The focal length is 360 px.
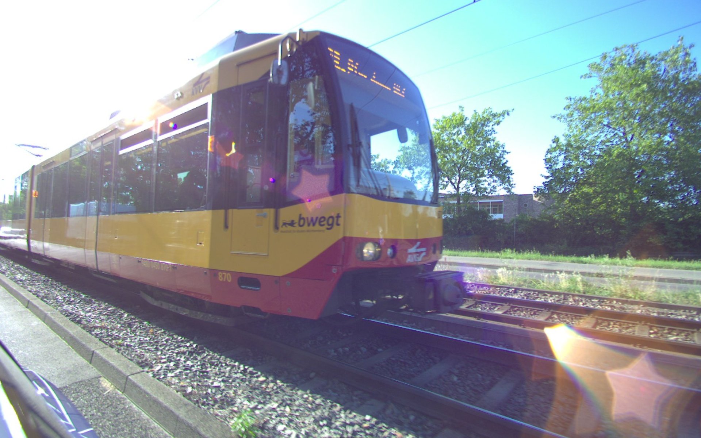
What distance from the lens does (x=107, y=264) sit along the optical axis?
252 inches

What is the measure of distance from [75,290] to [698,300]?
493 inches

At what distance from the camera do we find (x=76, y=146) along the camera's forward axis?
8.53m

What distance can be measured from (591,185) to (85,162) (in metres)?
29.1

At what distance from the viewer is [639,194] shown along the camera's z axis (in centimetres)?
2121

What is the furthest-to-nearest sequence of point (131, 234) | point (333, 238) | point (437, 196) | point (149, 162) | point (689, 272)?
1. point (689, 272)
2. point (131, 234)
3. point (149, 162)
4. point (437, 196)
5. point (333, 238)

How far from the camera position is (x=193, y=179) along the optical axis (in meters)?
5.30

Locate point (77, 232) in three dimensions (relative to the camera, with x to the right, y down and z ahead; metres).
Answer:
(-5.65, 0.30, 7.71)

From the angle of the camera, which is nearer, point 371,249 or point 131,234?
point 371,249

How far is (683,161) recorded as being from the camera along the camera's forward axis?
72.5ft

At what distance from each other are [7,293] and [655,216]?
103ft

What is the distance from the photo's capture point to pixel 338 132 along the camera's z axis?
11.1ft

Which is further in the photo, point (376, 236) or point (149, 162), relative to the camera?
point (149, 162)

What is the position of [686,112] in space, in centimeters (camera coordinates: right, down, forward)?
(2082, -621, 2219)

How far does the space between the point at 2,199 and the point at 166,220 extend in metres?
17.7

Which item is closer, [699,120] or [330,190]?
[330,190]

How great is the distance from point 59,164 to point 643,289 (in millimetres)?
13926

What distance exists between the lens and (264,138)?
3696 millimetres

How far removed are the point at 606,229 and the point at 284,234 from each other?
2756cm

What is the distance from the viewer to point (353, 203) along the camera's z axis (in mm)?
3251

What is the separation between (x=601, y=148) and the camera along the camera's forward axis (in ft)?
75.8

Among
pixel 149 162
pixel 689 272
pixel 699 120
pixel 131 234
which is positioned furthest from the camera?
pixel 699 120

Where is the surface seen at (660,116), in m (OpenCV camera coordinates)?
(19.22, -5.99, 22.19)
